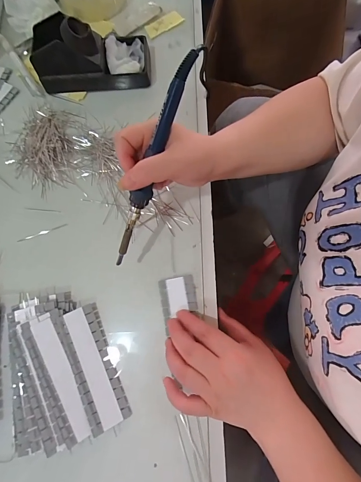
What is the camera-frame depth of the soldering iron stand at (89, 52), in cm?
38.5
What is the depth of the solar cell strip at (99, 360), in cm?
30.9
